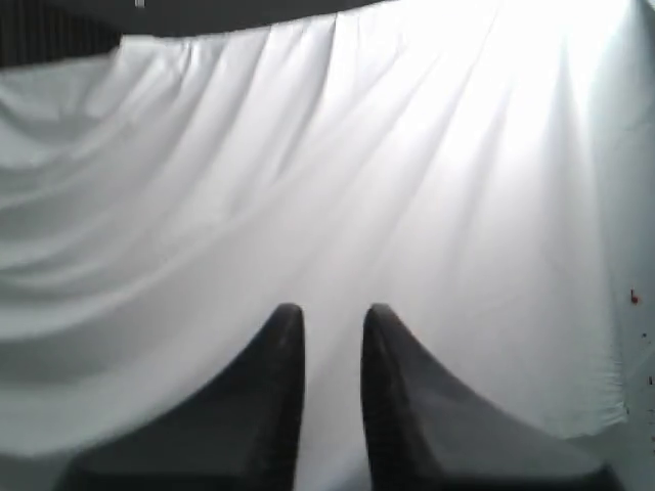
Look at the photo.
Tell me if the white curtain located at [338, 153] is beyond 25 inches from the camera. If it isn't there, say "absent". yes
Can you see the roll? no
